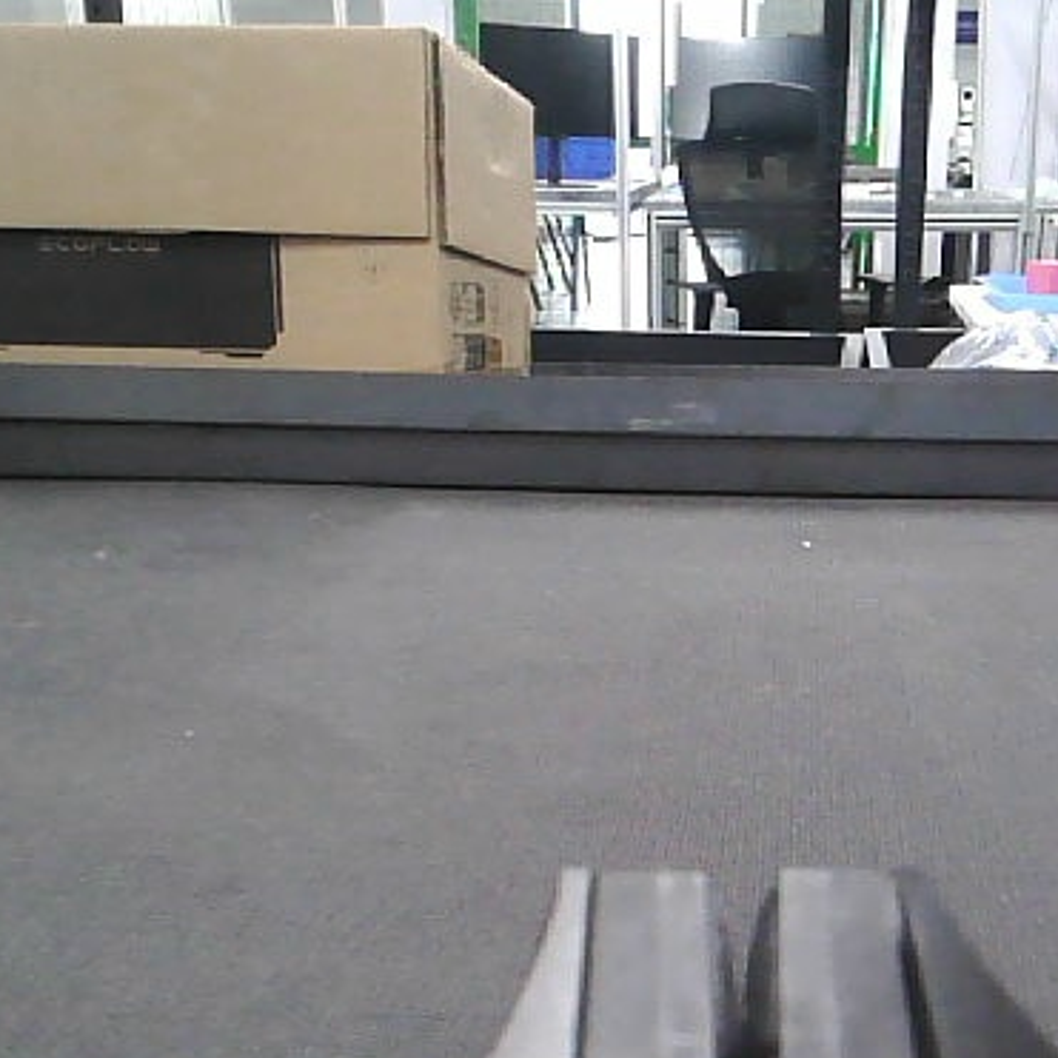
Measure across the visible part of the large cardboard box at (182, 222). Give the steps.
Physical span ≈ 20.7 cm
Opposite edges: (182, 29), (182, 363)
Span in pixels = 363 - 29 = 334 px
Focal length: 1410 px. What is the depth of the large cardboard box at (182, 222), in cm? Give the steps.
Depth = focal length * physical span / span in pixels = 1410 * 20.7 / 334 = 87.4 cm
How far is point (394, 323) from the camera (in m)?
0.915
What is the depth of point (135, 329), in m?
0.930
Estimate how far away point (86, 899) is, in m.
0.442
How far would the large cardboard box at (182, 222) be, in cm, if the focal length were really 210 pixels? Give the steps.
Depth = focal length * physical span / span in pixels = 210 * 20.7 / 334 = 13.0 cm
